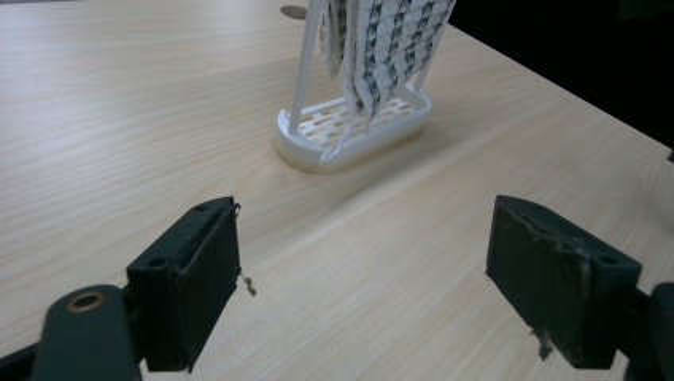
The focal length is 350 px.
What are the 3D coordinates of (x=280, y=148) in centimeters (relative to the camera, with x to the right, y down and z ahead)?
(-4.3, -3.2, 27.2)

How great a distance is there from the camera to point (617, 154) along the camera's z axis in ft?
1.33

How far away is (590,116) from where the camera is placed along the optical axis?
1.504ft

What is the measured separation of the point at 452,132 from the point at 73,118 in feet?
1.10

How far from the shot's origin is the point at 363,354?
0.18 metres

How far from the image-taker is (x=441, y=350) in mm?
195

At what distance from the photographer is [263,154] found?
276 mm

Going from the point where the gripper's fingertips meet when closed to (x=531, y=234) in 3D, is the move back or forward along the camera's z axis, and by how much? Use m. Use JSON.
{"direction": "back", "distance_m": 0.035}

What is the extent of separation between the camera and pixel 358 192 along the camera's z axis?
26.9cm

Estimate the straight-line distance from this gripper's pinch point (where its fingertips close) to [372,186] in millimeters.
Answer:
166

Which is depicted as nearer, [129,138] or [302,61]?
[302,61]

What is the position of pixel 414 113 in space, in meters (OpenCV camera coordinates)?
(0.073, -0.070, 0.317)

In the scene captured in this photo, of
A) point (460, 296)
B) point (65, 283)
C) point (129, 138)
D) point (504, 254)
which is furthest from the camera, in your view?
point (129, 138)

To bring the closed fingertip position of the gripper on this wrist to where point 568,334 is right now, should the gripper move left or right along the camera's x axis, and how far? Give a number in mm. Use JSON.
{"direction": "right", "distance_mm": 35}

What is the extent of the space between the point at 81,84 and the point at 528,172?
416 mm

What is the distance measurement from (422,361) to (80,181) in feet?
0.78

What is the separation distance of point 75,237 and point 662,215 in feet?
1.63

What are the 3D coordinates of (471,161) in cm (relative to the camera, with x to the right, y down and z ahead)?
(13.2, -2.8, 33.2)

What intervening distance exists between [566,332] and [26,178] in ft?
0.93

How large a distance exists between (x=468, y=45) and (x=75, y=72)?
1.671 feet

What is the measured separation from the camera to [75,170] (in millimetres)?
227

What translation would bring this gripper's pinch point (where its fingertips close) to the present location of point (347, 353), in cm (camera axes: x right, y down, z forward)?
(-0.4, 8.1, 7.1)

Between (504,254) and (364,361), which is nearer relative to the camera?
(504,254)

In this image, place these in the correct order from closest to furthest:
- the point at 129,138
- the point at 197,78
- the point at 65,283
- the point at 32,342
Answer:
the point at 32,342 < the point at 65,283 < the point at 129,138 < the point at 197,78

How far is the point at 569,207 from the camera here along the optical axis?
318 mm

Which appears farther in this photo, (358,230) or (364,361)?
(358,230)

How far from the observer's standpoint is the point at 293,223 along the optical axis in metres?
0.24
